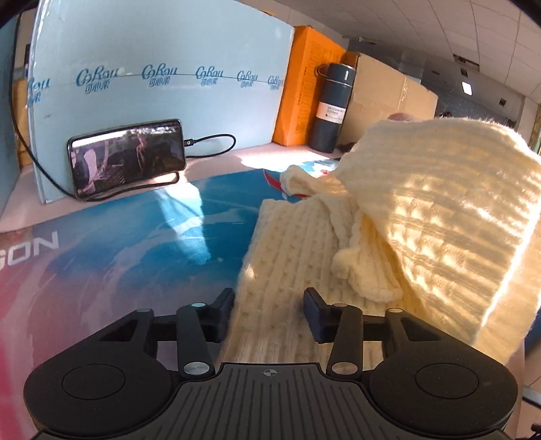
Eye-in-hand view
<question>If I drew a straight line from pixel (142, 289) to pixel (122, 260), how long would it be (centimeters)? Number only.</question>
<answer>3.7</answer>
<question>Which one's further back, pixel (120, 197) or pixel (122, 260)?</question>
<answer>pixel (120, 197)</answer>
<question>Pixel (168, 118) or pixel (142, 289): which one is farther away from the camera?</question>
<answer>pixel (168, 118)</answer>
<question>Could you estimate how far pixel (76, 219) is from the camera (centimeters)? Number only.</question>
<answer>19.8</answer>
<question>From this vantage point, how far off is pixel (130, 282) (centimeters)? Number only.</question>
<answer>15.7</answer>
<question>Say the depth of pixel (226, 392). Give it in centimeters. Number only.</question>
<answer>5.2</answer>
